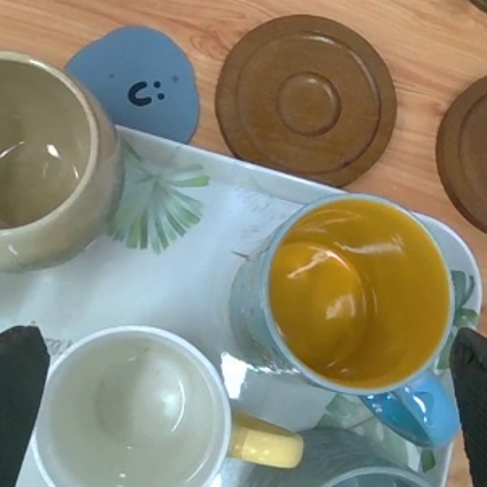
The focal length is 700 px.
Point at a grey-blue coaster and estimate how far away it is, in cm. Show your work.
Pixel: (134, 68)
Endpoints: (104, 37), (192, 135)
Span in pixels = √((192 - 104)² + (135 - 37)²) = 132 px
Actual span ≈ 7.9 cm
Depth = focal length · actual span / span in pixels = 700 · 7.9 / 132 = 41.9 cm
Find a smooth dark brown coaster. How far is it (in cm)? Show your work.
Pixel: (305, 83)
Endpoints: (221, 71), (394, 121)
Span in pixels = √((394 - 221)² + (121 - 71)²) = 180 px
Actual span ≈ 10.9 cm
Depth = focal length · actual span / span in pixels = 700 · 10.9 / 180 = 42.4 cm
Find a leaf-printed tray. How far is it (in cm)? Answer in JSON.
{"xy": [205, 203], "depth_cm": 40.5}
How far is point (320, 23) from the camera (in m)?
0.42
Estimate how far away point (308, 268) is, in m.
0.40
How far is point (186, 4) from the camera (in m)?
0.42
